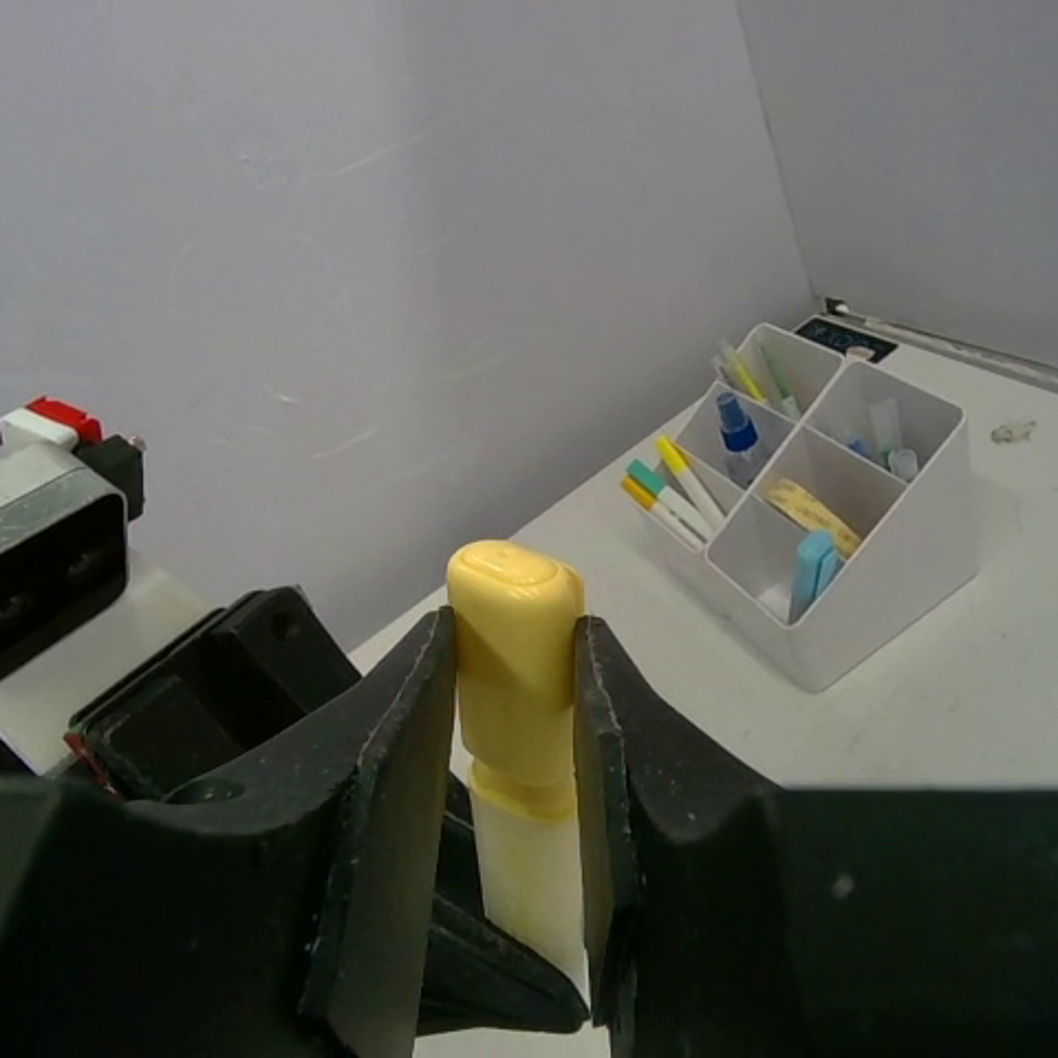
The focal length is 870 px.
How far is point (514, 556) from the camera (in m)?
0.14
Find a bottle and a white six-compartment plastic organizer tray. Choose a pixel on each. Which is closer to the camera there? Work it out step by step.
Bottle: pixel (737, 428), depth: about 58.7 cm
White six-compartment plastic organizer tray: pixel (918, 552), depth: about 51.3 cm
Compare the depths: 51.3 < 58.7
Closer to the camera: white six-compartment plastic organizer tray
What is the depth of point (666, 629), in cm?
63.5
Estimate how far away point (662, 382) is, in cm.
85.4
